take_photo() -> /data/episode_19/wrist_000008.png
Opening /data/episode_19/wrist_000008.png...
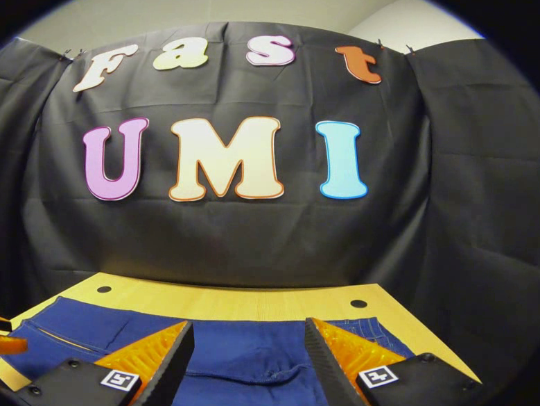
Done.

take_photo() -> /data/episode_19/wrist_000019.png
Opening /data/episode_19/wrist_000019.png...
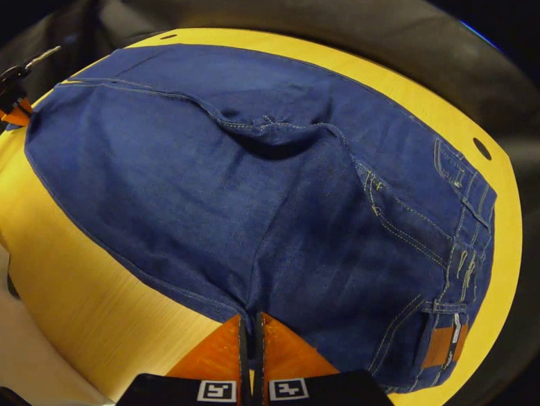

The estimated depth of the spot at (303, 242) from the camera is 0.16m.
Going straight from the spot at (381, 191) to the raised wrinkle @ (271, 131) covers 0.11m.
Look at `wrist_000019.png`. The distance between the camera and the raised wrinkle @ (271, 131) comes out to 0.18m.
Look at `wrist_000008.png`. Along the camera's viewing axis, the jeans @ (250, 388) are 0.24m out.
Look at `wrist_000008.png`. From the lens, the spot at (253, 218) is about 0.68m away.
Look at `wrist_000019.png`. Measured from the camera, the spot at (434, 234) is 0.16m away.
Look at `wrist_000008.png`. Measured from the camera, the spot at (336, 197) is 0.70m away.
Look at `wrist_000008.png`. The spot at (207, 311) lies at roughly 0.52m from the camera.
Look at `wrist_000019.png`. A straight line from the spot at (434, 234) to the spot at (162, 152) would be 0.26m long.
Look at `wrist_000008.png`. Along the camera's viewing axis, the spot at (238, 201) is 0.67m out.
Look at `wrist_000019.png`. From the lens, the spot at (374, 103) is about 0.24m away.
